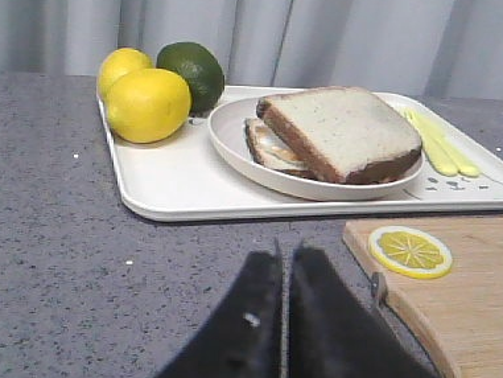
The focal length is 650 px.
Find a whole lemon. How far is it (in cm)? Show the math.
Location: (148, 101)
Endpoints: (104, 105), (190, 105)
Size in the image = 190 - 104 = 86 px
True size ≈ 7.5 cm
Distance = focal length * true size / size in the image = 650 * 7.5 / 86 = 56.7 cm
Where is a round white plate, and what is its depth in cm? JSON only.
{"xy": [225, 123], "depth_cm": 61.1}
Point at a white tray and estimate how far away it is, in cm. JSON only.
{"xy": [174, 177], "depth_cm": 52.5}
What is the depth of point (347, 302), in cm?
9.7
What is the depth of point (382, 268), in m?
0.43
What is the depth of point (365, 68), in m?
0.86
